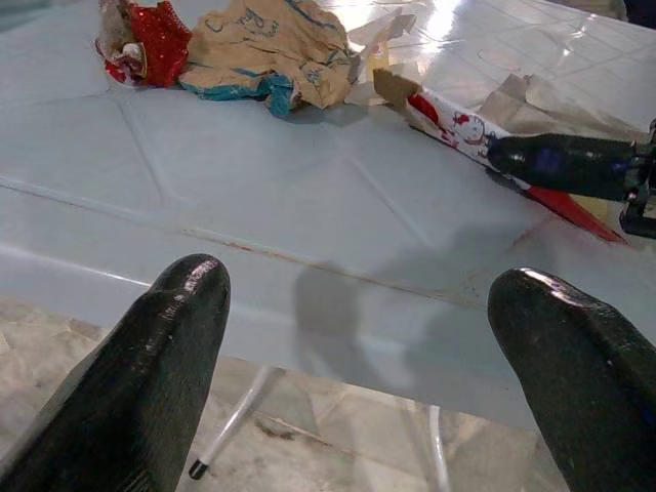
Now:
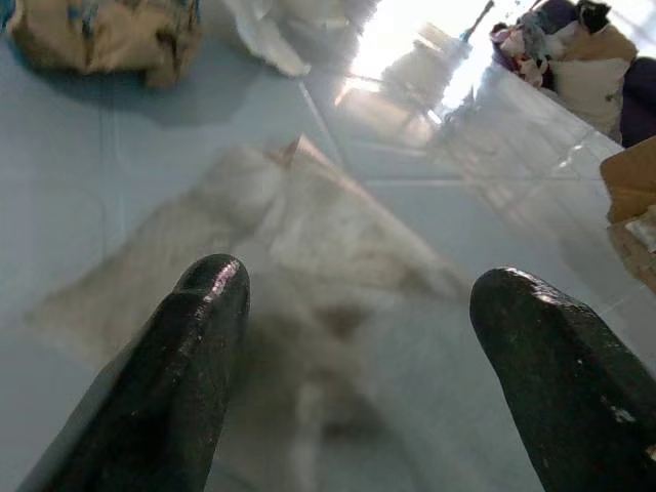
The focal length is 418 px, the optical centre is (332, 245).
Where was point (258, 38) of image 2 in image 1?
[362, 45]
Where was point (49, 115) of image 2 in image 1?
[300, 126]
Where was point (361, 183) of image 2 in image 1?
hidden
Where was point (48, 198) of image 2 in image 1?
[333, 163]
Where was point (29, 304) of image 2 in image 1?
[365, 203]
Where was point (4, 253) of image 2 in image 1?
[340, 188]
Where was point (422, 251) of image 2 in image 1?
hidden
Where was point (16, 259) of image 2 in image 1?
[346, 189]
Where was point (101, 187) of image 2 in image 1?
[347, 153]
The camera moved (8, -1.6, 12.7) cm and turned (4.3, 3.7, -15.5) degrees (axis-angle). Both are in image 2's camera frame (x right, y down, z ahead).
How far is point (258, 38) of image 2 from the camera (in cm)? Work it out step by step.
Match in image 1: (362, 45)
Lens distortion: small
With the camera's turn undone = (362, 45) rotated by (-4.3, -3.7, 15.5) degrees = (381, 94)
Parallax in x = 381 - 258 = 123 px
Pixels from centre = 381 - 332 = 49 px
Depth = (focal length · move right - pixels from centre · move ahead) / parallax = (418 · 8 - 49 · 12.7) / 123 = (3344 - 622.3) / 123 = 2721.7 / 123 = 22.1 cm
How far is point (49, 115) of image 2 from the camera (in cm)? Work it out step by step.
Match in image 1: (300, 126)
Lens distortion: small
With the camera's turn undone = (300, 126) rotated by (-4.3, -3.7, 15.5) degrees = (302, 151)
Parallax in x = 302 - 49 = 253 px
Pixels from centre = 302 - 332 = -30 px
Depth = (focal length · move right - pixels from centre · move ahead) / parallax = (418 · 8 - (-30) · 12.7) / 253 = (3344 - (-381)) / 253 = 3725 / 253 = 14.7 cm
